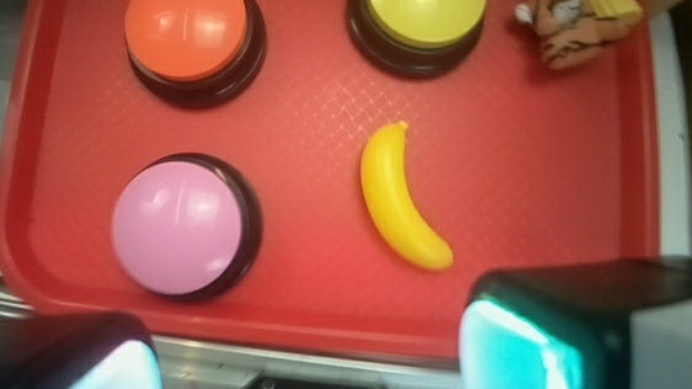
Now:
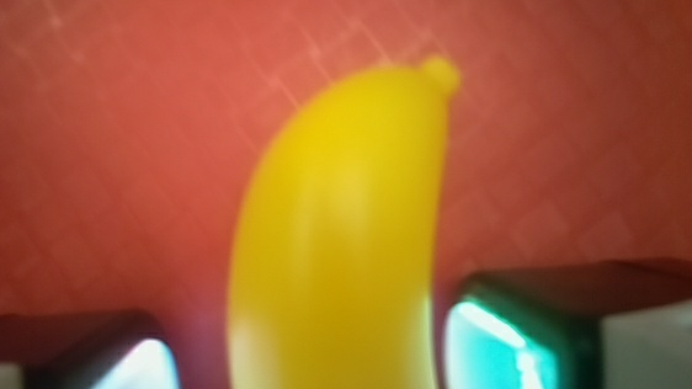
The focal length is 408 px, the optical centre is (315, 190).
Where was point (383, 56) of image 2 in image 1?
[387, 119]
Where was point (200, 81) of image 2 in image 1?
[339, 129]
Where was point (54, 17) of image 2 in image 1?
[295, 112]
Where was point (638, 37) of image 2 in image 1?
[459, 108]
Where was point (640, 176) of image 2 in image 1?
[460, 146]
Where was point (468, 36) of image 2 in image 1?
[410, 112]
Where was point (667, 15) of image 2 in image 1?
[469, 100]
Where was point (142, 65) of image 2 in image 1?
[323, 125]
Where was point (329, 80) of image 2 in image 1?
[374, 127]
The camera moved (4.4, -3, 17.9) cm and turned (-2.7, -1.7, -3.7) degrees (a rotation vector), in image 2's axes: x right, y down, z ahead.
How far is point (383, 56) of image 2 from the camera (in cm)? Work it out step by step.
Same point in image 1: (387, 119)
Lens distortion: small
Corrected for the turn = (387, 119) rotated by (2.7, 1.7, 3.7) degrees = (405, 104)
Parallax in y = 104 − 56 = 48 px
Pixels from centre = 104 − 190 = -86 px
Depth = (focal length × move down − pixels from centre × move ahead) / parallax = (408 × (-3) − (-86) × 17.9) / 48 = (-1224 − (-1539.4)) / 48 = 315.4 / 48 = 6.6 cm
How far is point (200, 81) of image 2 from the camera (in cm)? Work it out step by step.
Same point in image 1: (339, 129)
Lens distortion: small
Corrected for the turn = (339, 129) rotated by (2.7, 1.7, 3.7) degrees = (356, 111)
Parallax in x = 356 − 200 = 156 px
Pixels from centre = 356 − 315 = 41 px
Depth = (focal length × move right − pixels from centre × move ahead) / parallax = (408 × 4.4 − 41 × 17.9) / 156 = (1795.2 − 733.9) / 156 = 1061.3 / 156 = 6.8 cm
